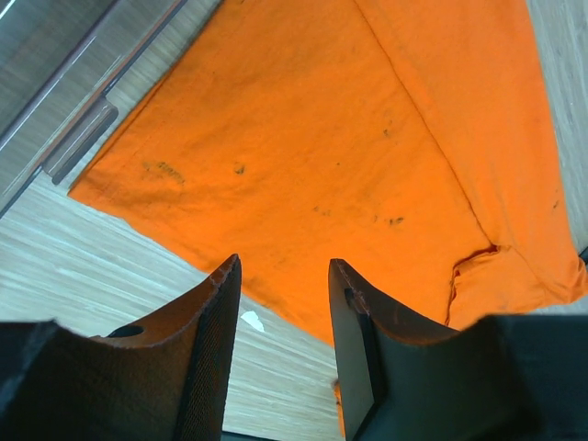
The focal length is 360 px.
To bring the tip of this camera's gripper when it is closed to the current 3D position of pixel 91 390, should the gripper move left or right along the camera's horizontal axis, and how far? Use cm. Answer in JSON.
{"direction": "left", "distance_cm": 2.0}

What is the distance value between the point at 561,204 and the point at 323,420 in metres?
0.398

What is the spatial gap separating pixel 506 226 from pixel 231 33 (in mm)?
350

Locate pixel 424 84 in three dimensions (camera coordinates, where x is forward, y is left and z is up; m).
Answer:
(0.277, -0.100, 0.106)

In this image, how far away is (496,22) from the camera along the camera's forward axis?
0.272m

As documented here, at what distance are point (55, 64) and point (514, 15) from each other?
31.6 cm

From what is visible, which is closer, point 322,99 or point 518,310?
point 322,99

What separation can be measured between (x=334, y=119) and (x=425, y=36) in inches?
3.47

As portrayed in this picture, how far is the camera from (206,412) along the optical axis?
8.3 cm

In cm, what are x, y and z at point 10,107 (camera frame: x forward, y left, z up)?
(18.7, 14.9, 6.0)

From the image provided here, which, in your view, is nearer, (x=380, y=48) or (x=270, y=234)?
(x=380, y=48)

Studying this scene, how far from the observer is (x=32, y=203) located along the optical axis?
0.700 ft

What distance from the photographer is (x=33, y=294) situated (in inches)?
9.48

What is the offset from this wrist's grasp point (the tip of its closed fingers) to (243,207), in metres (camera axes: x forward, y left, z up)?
(0.121, 0.035, 0.030)

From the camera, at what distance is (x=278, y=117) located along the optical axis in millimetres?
246

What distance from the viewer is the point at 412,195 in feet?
1.088

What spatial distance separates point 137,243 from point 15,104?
0.107m

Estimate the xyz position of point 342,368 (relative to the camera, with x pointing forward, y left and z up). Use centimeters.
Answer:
(10.8, -1.4, -4.4)

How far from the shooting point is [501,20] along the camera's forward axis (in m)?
0.273

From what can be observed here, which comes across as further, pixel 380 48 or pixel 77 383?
pixel 380 48

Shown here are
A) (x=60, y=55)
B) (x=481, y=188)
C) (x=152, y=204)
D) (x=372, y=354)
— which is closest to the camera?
(x=372, y=354)

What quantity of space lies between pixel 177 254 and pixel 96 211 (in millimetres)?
63

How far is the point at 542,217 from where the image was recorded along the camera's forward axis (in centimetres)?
41.7

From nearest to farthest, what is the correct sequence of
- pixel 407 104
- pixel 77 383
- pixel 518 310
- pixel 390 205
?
pixel 77 383, pixel 407 104, pixel 390 205, pixel 518 310

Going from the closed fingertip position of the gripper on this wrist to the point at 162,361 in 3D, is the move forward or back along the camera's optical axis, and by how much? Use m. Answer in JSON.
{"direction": "back", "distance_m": 0.093}

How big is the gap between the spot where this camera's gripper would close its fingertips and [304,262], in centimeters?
17.3

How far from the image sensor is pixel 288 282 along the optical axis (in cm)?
32.6
